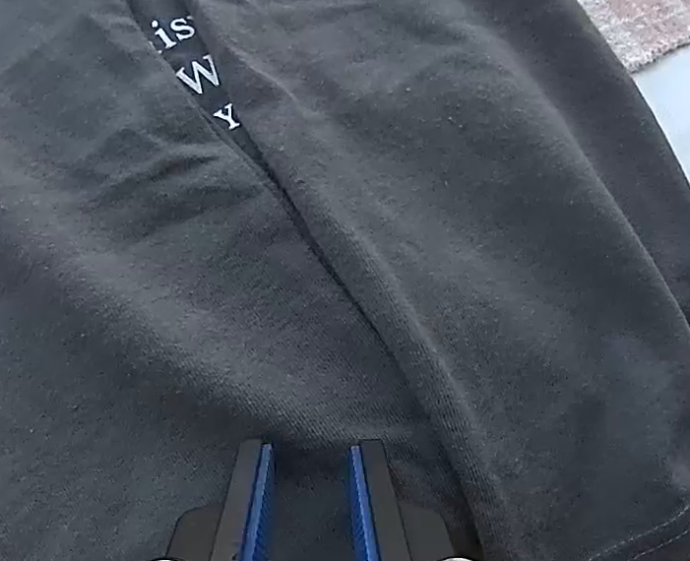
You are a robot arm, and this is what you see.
1. Quick check: how far is the spot at pixel [185, 406] from the spot at pixel [164, 12], in mm? Roughly is fine. Answer in a sentence.
The Euclidean distance from the spot at pixel [185, 406] to the spot at pixel [164, 12] measures 106 mm.
2. Please report the distance between the lens and the spot at pixel [628, 182]. Answer in mm. Roughly is fine. Answer in a sentence.
In camera coordinates, the spot at pixel [628, 182] has a depth of 163 mm.
3. distance from camera to the spot at pixel [111, 312], in mm? Roughly is fine. Answer in a sentence.
The distance from the camera to the spot at pixel [111, 312] is 124 mm.
4. Would you say the spot at pixel [408, 146] sits under 300 mm away from the camera? (Y/N)
Y.
5. How far away does the spot at pixel [160, 4] sit from the point where this was shot, in mm? Roughly is fine. Answer in a sentence.
The spot at pixel [160, 4] sits 152 mm from the camera.
6. Guess how far the spot at pixel [164, 12] is from the lens. Answer in mm. Roughly is fine. Answer in a sentence.
From the viewpoint of this photo, the spot at pixel [164, 12] is 151 mm away.
7. What's the camera's distance to the spot at pixel [260, 3], in mm? Roughly is fine. Answer in a sentence.
The spot at pixel [260, 3] is at a depth of 155 mm.
8. Can you measure the spot at pixel [408, 146] to the spot at pixel [160, 4], in mm? Roughly is fine. Answer in a sentence.
A string stretched from the spot at pixel [408, 146] to the spot at pixel [160, 4] would measure 80 mm.
